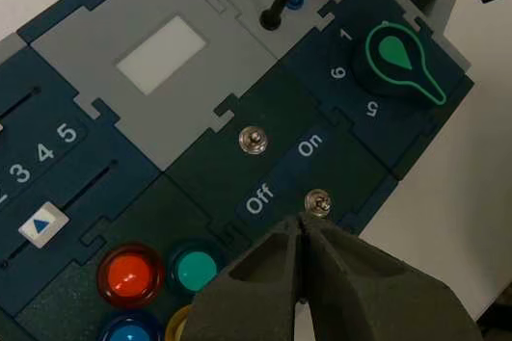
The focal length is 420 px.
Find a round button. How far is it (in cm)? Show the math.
Position in the image: (128, 275)
Opposite edges: (97, 275), (164, 275)
Size in the image = 164 - 97 = 67 px
Physical size ~ 3.2 cm
Depth = focal length * physical size / size in the image = 420 * 3.2 / 67 = 20.1 cm
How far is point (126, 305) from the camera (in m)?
0.208
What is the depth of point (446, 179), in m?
0.380
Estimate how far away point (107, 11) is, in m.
0.239
